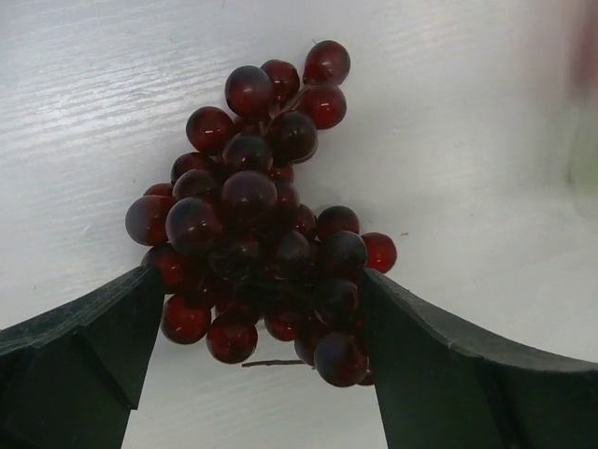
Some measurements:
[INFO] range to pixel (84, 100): 18 centimetres.
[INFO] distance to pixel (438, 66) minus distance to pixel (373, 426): -4 centimetres.
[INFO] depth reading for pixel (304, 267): 16 centimetres.
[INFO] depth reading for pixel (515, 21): 21 centimetres.
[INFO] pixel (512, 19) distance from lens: 21 centimetres.
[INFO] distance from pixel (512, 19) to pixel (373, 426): 24 centimetres.
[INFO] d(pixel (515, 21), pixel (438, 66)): 5 centimetres.
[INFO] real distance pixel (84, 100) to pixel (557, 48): 24 centimetres.
